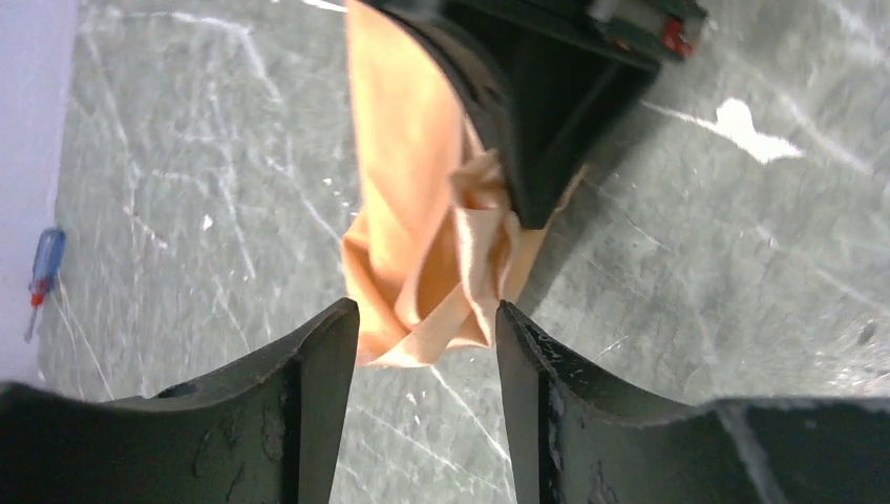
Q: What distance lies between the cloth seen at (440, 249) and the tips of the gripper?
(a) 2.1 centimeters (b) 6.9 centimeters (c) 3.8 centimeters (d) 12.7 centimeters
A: b
